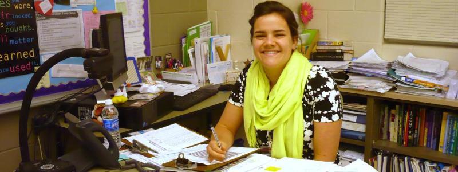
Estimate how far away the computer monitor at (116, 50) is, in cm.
243.6
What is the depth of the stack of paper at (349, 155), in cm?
302.3
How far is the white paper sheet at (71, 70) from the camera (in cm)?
266.2
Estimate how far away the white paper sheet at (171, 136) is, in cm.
207.4
